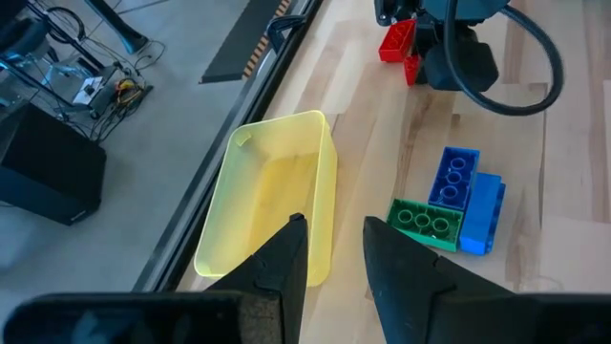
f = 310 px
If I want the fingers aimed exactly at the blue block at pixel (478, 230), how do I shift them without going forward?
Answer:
Shift it 5 in to the right and 3 in down.
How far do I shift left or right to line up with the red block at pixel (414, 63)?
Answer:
Probably 5 in to the right.
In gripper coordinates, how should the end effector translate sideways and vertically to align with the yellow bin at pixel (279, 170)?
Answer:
The in-plane displacement from the gripper axis to the yellow bin at pixel (279, 170) amounts to 2 in to the left and 3 in down.
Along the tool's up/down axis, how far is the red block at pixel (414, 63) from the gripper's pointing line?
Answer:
Jog 2 in up.
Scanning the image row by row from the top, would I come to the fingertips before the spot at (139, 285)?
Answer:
Yes.
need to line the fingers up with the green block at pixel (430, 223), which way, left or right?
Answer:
Right!
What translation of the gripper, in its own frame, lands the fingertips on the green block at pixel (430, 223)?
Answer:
Using the gripper's own axes, the move from the fingertips to the green block at pixel (430, 223) is 4 in to the right, 3 in down and 6 in forward.
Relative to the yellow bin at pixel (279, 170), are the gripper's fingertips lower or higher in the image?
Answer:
The gripper's fingertips are lower in the image.
